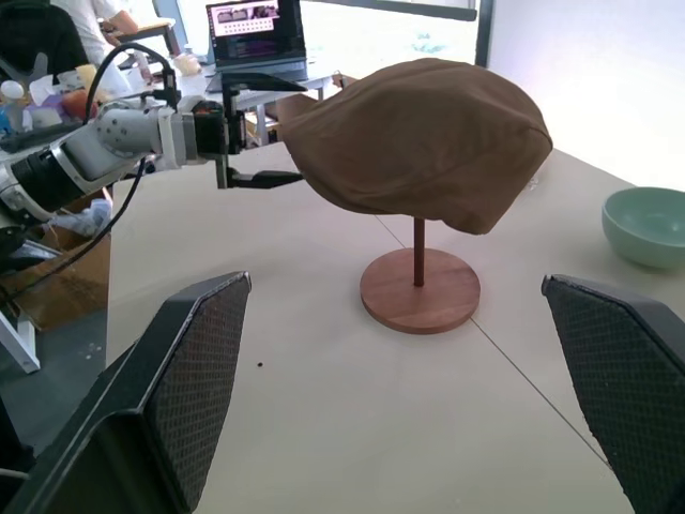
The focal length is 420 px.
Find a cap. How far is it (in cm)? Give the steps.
Position in the image: (416, 138)
Edges: (399, 214), (428, 58)
Span in the image = sqrt((428 - 399)**2 + (214 - 58)**2) = 159 px
True span ~ 13.9 cm
Depth = focal length * true span / span in the image = 420 * 13.9 / 159 = 36.7 cm
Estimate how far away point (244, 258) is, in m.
0.57
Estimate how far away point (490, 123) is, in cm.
32.2
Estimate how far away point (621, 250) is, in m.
0.50
